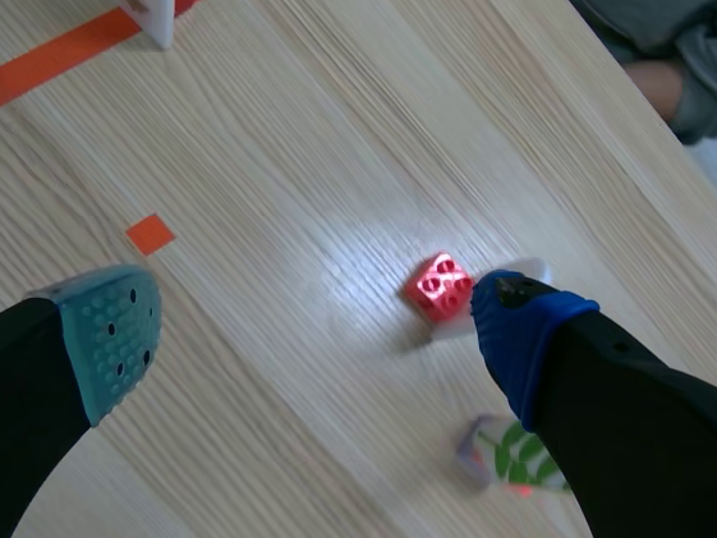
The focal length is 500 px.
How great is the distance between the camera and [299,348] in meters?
0.309

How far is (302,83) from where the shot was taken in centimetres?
34.4

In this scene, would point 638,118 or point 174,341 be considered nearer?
point 174,341

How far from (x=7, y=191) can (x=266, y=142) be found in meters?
0.149

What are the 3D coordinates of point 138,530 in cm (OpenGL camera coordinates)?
(-11.7, -13.9, -26.2)

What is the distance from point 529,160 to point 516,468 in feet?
0.792

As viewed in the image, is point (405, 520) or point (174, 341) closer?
point (174, 341)

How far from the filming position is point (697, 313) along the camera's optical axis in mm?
430

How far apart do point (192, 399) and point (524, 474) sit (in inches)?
7.31

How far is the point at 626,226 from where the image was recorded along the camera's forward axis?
421 mm

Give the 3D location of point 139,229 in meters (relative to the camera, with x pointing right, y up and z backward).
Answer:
(-0.127, 0.023, -0.292)

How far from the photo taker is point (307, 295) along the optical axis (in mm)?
316

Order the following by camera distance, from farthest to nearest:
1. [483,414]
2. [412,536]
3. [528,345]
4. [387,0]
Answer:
[387,0] → [483,414] → [412,536] → [528,345]

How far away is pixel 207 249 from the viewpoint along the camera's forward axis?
0.993ft

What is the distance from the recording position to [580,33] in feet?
1.452

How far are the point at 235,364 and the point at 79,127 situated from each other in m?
0.166

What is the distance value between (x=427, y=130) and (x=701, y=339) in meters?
0.300

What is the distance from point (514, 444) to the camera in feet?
0.911

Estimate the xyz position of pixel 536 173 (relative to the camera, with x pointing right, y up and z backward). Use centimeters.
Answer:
(14.2, 7.7, -39.8)

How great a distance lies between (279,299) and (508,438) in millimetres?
159

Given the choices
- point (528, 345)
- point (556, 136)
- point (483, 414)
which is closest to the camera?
point (528, 345)

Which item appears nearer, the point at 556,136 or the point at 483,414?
the point at 483,414

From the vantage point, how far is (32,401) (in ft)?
0.280
